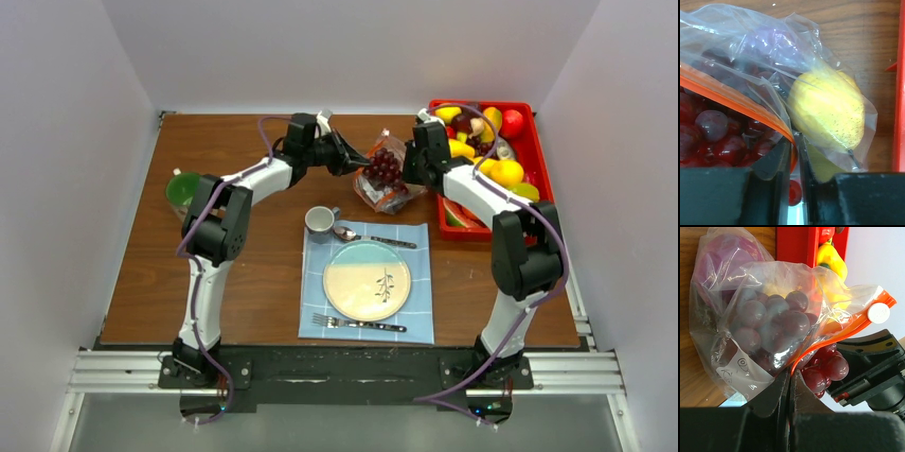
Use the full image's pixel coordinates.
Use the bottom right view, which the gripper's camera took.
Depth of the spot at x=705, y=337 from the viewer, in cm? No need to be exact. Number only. 17
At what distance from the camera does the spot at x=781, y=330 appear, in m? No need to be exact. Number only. 0.14
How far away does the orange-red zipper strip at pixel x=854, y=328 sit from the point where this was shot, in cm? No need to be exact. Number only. 14
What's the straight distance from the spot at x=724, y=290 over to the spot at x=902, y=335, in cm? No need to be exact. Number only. 62
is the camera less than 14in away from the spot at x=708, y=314 Yes
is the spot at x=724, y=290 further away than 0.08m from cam Yes
